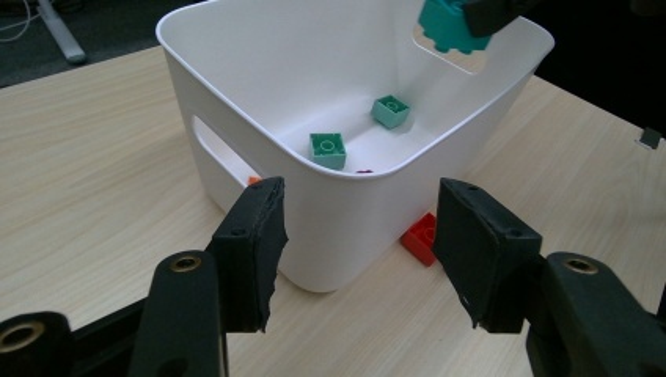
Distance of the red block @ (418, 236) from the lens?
Approx. 291 mm.
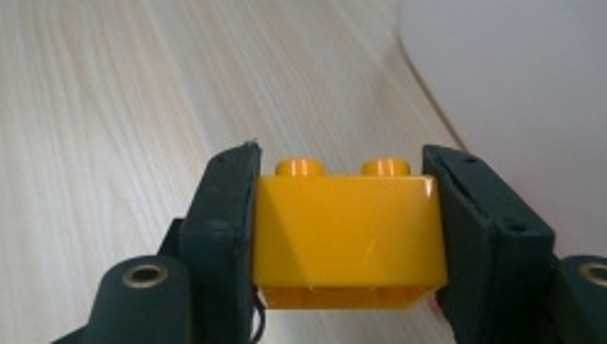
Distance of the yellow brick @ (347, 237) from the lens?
Approx. 78 mm.
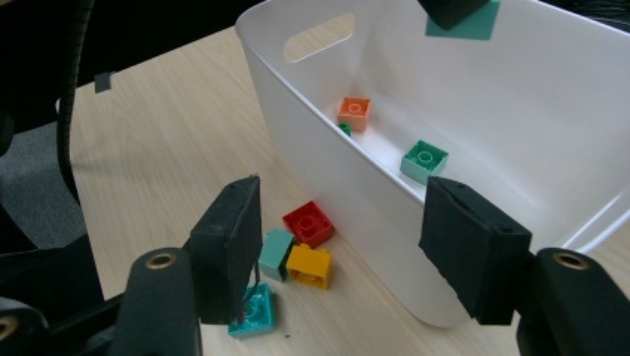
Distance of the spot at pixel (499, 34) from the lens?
Approx. 251 mm.
